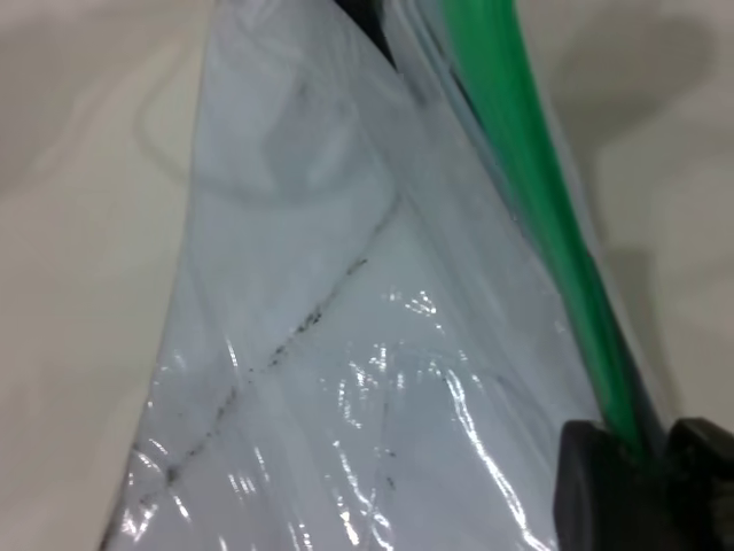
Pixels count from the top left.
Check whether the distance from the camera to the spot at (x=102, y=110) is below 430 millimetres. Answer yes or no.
yes

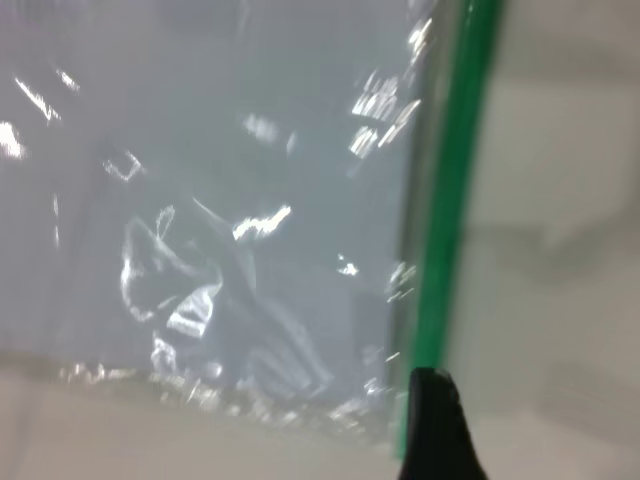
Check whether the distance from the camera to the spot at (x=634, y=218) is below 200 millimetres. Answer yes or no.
yes

